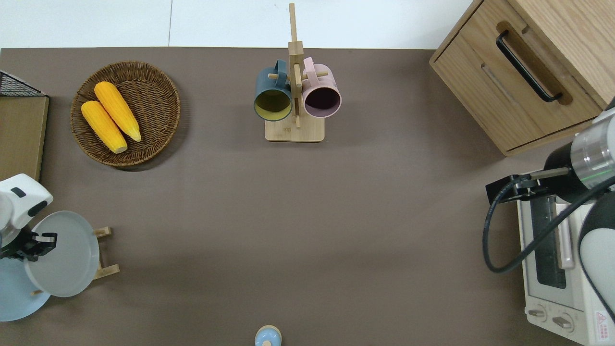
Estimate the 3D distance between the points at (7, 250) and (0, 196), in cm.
11.8
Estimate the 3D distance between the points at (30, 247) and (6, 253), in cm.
5.3
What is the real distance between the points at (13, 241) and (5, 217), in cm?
7.5
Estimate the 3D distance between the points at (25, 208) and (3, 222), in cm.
4.1
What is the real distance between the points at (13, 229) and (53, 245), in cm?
11.5
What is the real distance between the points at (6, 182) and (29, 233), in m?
0.098
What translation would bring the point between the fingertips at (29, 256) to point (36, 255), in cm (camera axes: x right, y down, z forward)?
2.7, -0.5, -1.6
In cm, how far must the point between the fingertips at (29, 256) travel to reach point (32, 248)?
5.4
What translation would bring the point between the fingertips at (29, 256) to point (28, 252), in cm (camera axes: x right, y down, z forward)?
4.4, -2.1, -5.5
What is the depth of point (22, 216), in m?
0.509
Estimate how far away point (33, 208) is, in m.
0.522
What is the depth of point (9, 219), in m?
0.487
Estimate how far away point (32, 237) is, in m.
0.578
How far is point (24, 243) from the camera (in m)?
0.557
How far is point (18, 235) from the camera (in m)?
0.534
